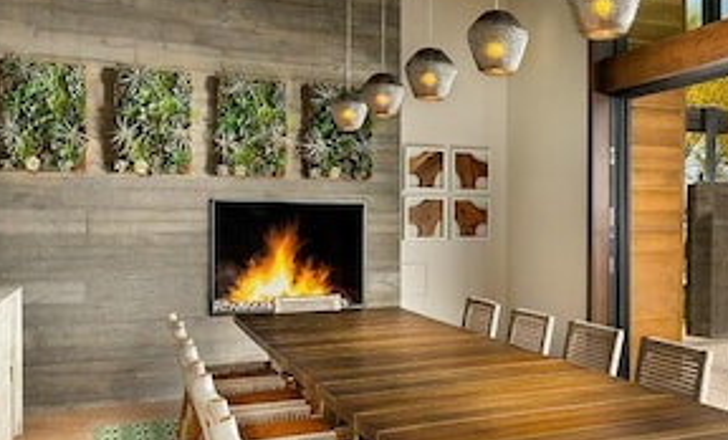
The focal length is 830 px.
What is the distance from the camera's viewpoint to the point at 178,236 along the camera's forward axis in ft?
21.6

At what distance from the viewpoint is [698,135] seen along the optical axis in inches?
323

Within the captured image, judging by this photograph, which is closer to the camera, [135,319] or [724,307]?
[135,319]

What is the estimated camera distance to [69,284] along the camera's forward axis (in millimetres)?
6381

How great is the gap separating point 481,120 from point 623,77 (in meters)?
1.88

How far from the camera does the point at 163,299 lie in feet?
21.5

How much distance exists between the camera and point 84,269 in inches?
252

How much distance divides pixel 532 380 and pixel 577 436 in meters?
0.77

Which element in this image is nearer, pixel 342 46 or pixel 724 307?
pixel 342 46

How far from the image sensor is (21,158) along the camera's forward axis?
20.5 feet

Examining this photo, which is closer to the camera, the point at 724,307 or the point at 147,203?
the point at 147,203

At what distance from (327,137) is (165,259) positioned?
1534 mm

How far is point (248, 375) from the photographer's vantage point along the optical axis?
4.74 metres

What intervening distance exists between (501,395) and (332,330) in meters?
1.80

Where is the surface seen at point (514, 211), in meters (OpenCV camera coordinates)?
(1.38, -0.08, 7.45)

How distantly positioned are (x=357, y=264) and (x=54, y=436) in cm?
251

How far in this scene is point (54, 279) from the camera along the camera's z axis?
635cm

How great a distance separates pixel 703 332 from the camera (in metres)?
8.64

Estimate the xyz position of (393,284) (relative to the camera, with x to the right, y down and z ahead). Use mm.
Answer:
(270, 547, 7075)

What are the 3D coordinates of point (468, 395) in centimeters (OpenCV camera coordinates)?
(35, 58, 272)

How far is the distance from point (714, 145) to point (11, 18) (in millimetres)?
6390
